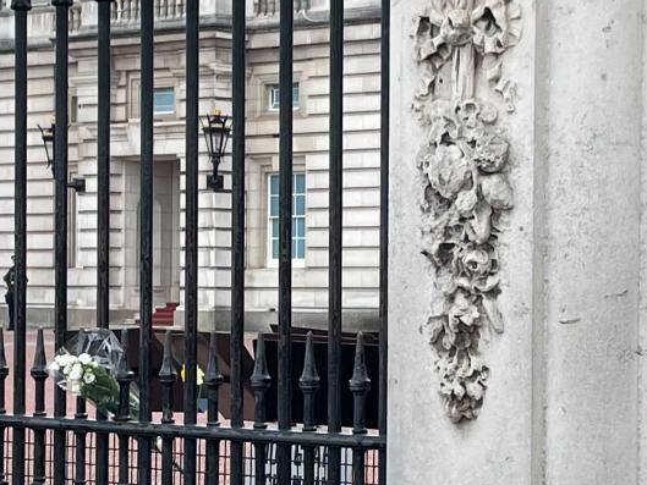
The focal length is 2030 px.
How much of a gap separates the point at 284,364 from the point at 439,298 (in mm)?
935

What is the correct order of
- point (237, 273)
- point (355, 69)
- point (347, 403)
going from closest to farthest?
point (237, 273)
point (347, 403)
point (355, 69)

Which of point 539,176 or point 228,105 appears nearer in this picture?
point 539,176

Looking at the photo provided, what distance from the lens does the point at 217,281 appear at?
21.4 metres

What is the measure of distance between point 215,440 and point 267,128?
17.1 meters

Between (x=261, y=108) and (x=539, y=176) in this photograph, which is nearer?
(x=539, y=176)

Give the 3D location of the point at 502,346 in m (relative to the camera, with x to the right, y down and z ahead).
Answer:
(0.49, 0.29, 5.61)

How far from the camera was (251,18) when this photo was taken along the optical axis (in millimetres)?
26035

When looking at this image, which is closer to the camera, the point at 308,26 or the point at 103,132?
the point at 103,132

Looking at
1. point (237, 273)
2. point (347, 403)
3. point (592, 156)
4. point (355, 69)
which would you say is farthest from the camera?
point (355, 69)

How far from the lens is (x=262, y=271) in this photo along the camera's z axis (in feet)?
83.1

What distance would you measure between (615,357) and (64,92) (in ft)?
7.60

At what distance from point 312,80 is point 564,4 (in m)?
20.6

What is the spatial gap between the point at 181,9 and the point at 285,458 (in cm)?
1800

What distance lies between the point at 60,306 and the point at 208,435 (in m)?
0.83

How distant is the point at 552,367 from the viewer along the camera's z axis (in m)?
5.55

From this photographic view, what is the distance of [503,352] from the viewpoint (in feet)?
18.4

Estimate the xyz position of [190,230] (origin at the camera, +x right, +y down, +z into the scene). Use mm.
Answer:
(-436, -40, 6652)

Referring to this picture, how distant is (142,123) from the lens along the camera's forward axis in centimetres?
696

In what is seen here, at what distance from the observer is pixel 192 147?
6.69m

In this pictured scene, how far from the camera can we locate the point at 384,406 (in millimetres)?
6217

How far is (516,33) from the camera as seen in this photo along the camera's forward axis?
5.58 meters

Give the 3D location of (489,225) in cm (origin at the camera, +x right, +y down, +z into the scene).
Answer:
(46, -5, 563)
